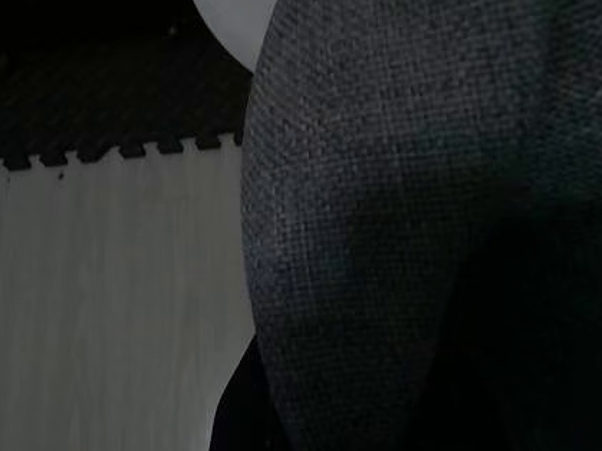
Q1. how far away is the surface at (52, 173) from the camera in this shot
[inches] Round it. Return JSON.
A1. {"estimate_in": 33}

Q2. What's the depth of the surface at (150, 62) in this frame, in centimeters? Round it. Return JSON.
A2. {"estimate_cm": 85}

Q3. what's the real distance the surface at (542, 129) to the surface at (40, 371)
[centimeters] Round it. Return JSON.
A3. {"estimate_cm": 82}

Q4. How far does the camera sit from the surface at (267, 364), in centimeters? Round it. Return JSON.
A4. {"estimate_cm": 6}

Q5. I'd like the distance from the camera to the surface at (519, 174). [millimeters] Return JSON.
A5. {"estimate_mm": 62}

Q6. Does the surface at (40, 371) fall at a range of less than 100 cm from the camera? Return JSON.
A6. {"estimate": true}

